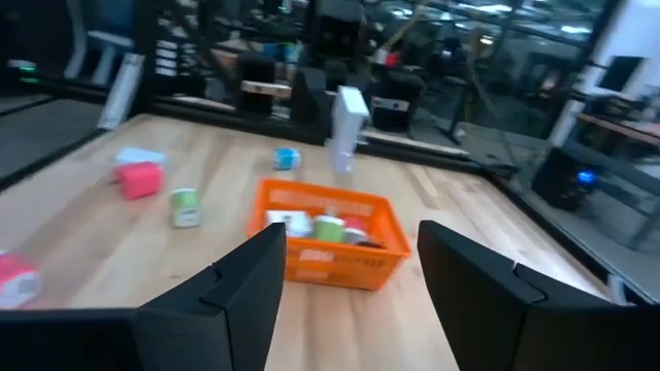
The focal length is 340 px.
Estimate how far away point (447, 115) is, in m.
4.178
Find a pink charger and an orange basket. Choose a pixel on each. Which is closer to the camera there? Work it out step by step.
Pink charger: at (138, 175), depth ≈ 38.1 cm
Orange basket: at (328, 263), depth ≈ 31.1 cm
Compare the depths: 31.1 < 38.1
Answer: orange basket
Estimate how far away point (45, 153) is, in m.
0.436
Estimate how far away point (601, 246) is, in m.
2.455
